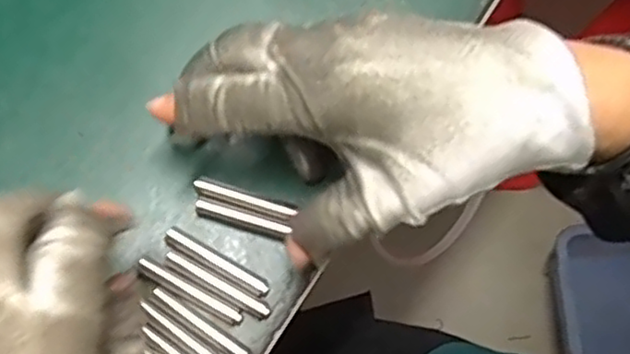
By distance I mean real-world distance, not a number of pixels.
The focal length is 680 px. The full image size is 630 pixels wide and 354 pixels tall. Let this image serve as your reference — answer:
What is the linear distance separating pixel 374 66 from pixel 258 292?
4.04 inches

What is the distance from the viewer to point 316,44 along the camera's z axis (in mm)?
249

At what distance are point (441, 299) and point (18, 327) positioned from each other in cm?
92.4

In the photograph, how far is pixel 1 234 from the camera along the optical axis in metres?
0.19

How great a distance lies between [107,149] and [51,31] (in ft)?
0.21

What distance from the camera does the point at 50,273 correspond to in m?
0.19

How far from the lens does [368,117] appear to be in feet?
0.77

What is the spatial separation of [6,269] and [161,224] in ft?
0.34

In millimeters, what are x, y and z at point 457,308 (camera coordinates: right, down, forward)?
(209, 202, 1049)

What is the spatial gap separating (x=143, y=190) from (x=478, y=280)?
828 millimetres

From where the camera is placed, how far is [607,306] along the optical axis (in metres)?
1.12

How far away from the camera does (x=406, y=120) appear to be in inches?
9.13

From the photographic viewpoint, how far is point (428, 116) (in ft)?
0.76

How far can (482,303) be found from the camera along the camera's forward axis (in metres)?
1.05

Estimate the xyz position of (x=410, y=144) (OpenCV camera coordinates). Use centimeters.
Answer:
(3.0, -1.0, 23.4)

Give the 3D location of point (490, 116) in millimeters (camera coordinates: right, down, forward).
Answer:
(54, -18, 230)

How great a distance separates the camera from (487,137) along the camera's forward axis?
0.762 feet

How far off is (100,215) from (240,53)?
0.09m
